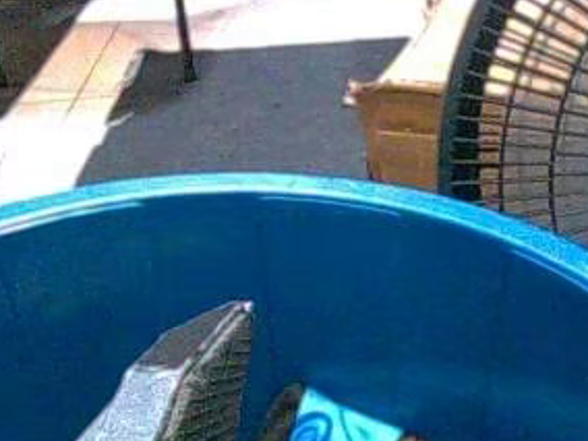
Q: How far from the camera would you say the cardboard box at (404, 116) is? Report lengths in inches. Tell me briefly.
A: The distance between the lens and the cardboard box at (404, 116) is 42.7 in.
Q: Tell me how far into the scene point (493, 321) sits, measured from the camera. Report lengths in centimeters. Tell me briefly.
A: From the viewpoint of this photo, point (493, 321) is 27.2 cm away.
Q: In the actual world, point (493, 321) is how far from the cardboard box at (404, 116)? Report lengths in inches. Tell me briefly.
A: Measured in 3D, the distance from point (493, 321) to the cardboard box at (404, 116) is 32.9 in.
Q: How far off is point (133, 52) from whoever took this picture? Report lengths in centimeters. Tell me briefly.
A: In this image, the depth of point (133, 52) is roughly 173.8 cm.
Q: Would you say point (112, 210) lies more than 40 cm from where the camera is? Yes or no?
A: no
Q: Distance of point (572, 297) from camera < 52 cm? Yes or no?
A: yes
